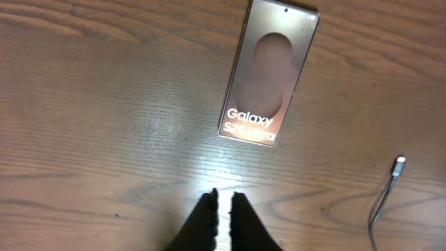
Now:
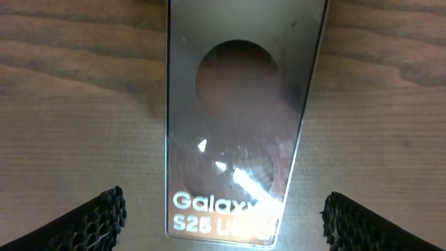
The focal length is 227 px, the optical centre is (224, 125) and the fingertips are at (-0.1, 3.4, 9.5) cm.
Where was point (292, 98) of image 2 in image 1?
[296, 66]
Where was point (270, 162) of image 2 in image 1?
[281, 96]
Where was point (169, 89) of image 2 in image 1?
[240, 52]
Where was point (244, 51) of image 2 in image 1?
[279, 38]
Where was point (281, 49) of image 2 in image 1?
[295, 40]
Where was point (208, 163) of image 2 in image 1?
[251, 93]
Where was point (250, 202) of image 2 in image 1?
[267, 118]
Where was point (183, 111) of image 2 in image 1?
[245, 65]
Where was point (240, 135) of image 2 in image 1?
[270, 81]
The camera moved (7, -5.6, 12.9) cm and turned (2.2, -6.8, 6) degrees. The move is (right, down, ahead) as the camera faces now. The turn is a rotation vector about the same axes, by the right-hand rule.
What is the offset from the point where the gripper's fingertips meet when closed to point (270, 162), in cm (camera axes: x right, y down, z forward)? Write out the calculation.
Match in image 1: (281, 96)
Lens distortion: small
Corrected for the turn = (281, 96) rotated by (-2.2, 6.8, -6) degrees = (307, 96)
Disparity in y = 96 - 162 = -66 px
Pixels from centre = 96 - 125 = -29 px
Depth = (focal length × move down - pixels from centre × move ahead) / disparity = (227 × (-5.6) - (-29) × 12.9) / (-66) = (-1271.2 - (-374.1)) / (-66) = -897.1 / (-66) = 13.6 cm
Right of the camera = (x - centre x) × depth / focal length = (270 - 224) × 13.6 / 227 = 2.8 cm
Down from the camera = (y - centre y) × depth / focal length = (162 - 125) × 13.6 / 227 = 2.2 cm
From the fingertips = (right, down, depth) - fingertips = (2.8, 2.2, 13.6) - (-0.1, 3.4, 9.5) = (2.9, -1.2, 4.1) cm
Is that point where the fingertips would close? no
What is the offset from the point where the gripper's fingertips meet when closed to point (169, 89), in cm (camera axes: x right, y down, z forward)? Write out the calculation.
Match in image 1: (240, 52)
Lens distortion: small
Corrected for the turn = (240, 52) rotated by (-2.2, 6.8, -6) degrees = (260, 58)
Disparity in x = 260 - 169 = 91 px
Pixels from centre = 260 - 224 = 36 px
Depth = (focal length × move right - pixels from centre × move ahead) / disparity = (227 × 7 - 36 × 12.9) / 91 = (1589 - 464.4) / 91 = 1124.6 / 91 = 12.4 cm
Right of the camera = (x - centre x) × depth / focal length = (169 - 224) × 12.4 / 227 = -3.0 cm
Down from the camera = (y - centre y) × depth / focal length = (89 - 125) × 12.4 / 227 = -2.0 cm
From the fingertips = (right, down, depth) - fingertips = (-3.0, -2.0, 12.4) - (-0.1, 3.4, 9.5) = (-2.9, -5.4, 2.9) cm
Is that point where the fingertips would close? no
